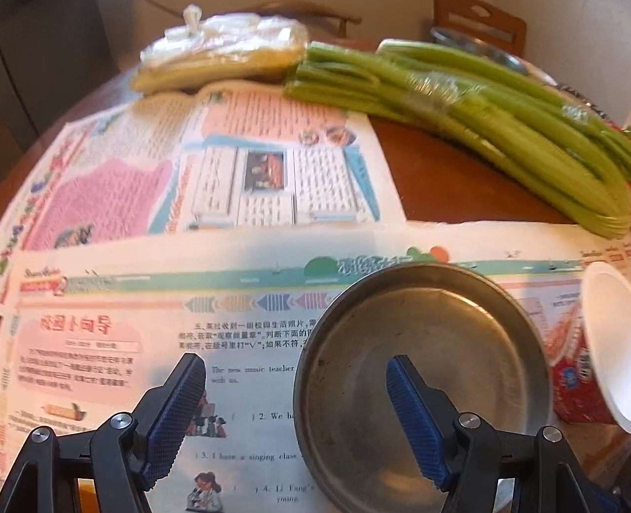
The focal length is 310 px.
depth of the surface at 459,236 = 195 mm
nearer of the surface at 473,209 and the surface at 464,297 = the surface at 464,297
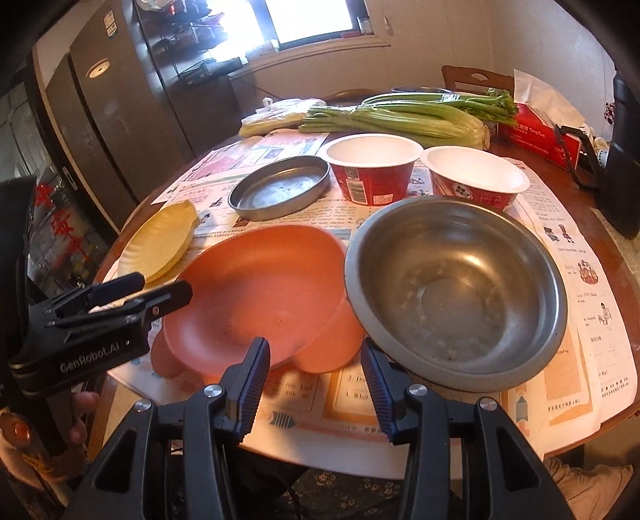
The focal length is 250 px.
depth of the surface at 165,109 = 659 mm
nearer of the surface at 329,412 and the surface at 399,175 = the surface at 329,412
